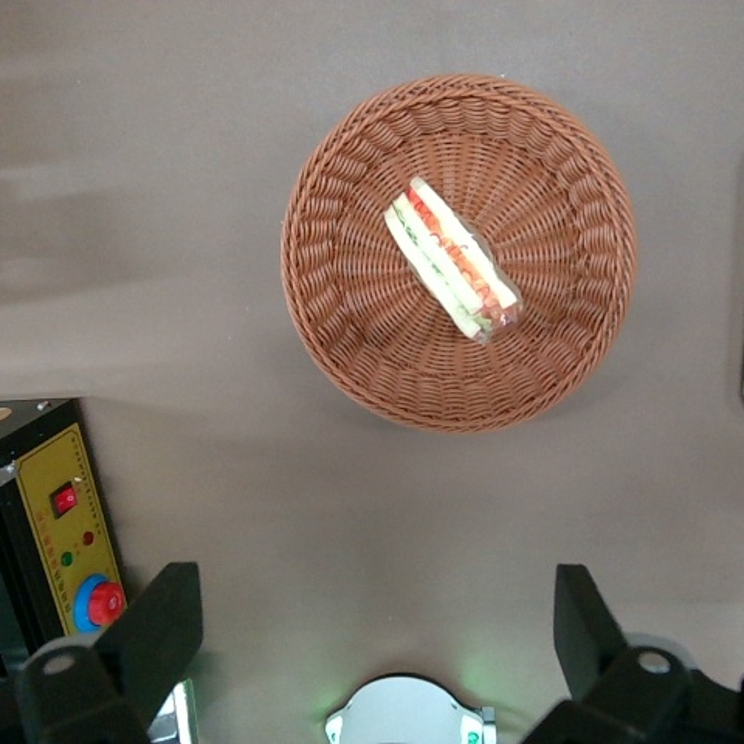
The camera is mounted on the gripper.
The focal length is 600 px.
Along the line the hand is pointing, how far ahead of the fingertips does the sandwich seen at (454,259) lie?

31.7 centimetres

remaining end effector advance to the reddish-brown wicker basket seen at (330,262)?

40.8 centimetres

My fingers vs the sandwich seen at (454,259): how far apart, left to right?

Right: 3.5 centimetres

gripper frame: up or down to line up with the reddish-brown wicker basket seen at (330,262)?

Up

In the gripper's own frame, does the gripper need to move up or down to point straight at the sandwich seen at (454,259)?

Up

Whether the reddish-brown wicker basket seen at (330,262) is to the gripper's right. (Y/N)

N

